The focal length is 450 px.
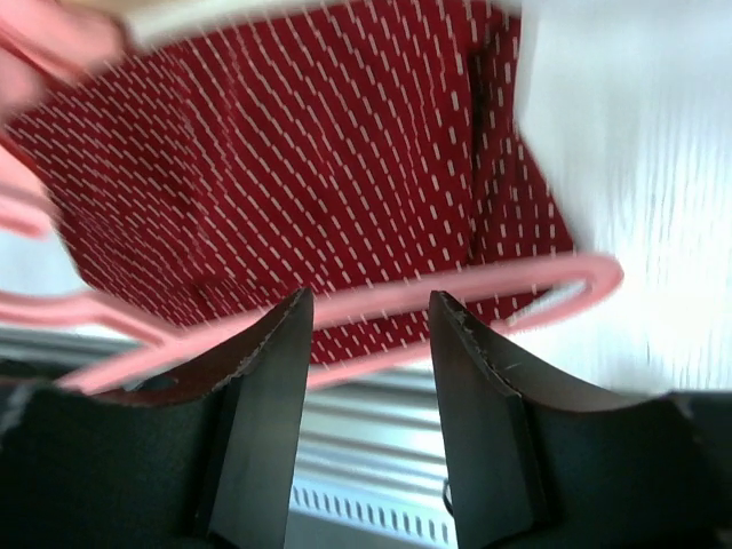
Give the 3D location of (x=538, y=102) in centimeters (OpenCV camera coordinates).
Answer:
(10.1, -10.7, 27.0)

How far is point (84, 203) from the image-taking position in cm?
37.2

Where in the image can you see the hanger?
(480, 293)

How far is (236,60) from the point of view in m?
0.303

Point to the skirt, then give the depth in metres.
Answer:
(297, 148), 0.302 metres

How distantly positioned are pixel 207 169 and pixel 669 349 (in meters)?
0.332

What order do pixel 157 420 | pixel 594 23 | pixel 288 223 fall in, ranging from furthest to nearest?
pixel 288 223
pixel 594 23
pixel 157 420

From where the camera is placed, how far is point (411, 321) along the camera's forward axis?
325 millimetres

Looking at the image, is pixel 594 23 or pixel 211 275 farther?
pixel 211 275

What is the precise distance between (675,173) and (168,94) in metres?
0.341

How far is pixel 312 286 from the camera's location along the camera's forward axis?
327mm

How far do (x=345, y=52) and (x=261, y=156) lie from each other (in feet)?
0.293

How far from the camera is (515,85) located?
0.273 metres

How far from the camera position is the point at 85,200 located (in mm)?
371

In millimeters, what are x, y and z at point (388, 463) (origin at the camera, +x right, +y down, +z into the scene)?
(14, 152, 367)

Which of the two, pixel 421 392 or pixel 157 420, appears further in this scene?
pixel 421 392

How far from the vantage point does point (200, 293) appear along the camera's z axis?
37.1 cm

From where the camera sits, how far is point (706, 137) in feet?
0.793

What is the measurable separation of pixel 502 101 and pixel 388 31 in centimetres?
8.1
